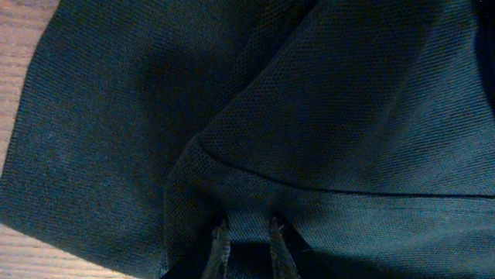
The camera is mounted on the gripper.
**distance camera the dark fabric at (299, 108)**
Depth: 8.7 cm.

**Is the dark fabric at (299, 108) located on the left relative to the gripper in this image?**
nope

